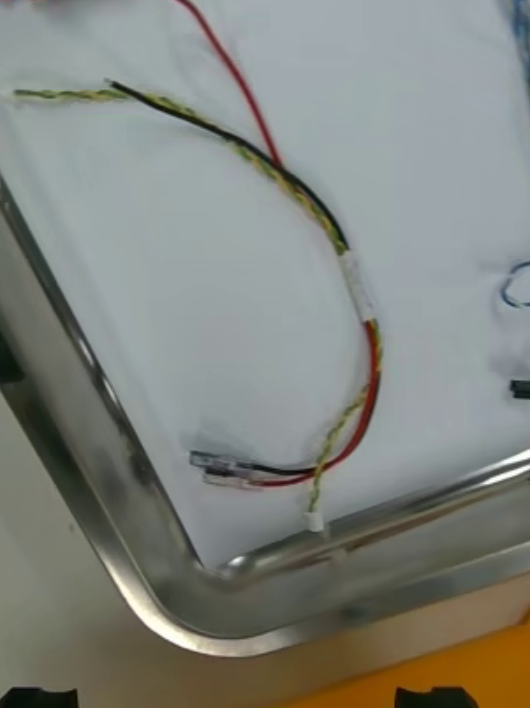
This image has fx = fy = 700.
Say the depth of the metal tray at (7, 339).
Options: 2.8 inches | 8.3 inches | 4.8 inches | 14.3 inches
8.3 inches
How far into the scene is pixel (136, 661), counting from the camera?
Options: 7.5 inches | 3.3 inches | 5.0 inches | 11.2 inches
11.2 inches
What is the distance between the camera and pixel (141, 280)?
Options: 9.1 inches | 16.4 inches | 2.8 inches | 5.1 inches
9.1 inches
